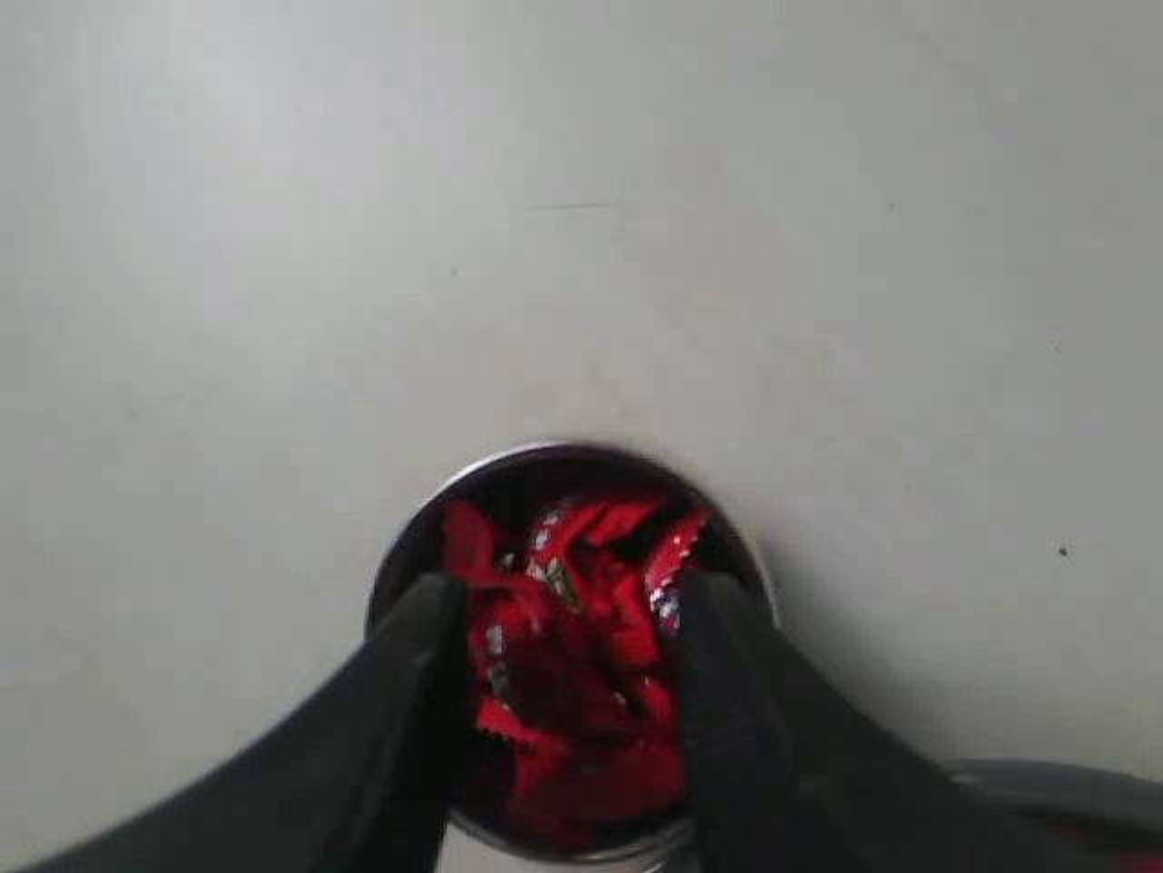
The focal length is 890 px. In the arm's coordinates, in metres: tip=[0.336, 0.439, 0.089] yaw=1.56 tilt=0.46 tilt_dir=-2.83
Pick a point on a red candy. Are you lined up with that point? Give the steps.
Red candy: at (575, 695)
Going straight down, the gripper lands at: (603, 599)
Offset right in the image ≈ -0.004 m
Offset up in the image ≈ -0.016 m
Image right, in the arm's axes = (cos(yaw), sin(yaw)) = (cos(1.56), sin(1.56)) = (0.011, 1.000)
Image up, in the arm's axes = (-sin(yaw), cos(yaw)) = (-1.000, 0.011)
Move = offset right · image right + offset up · image up = -0.004 · (0.011, 1.000) + (-0.016) · (-1.000, 0.011) = (0.016, -0.004) m
Target = tip + move = (0.336, 0.439) + (0.016, -0.004) = (0.352, 0.435) m
Distance to move = √(0.016² + (-0.004)²) = 0.016 m
Lined up (within 0.02 m)? 0.016 < 0.02, so yes
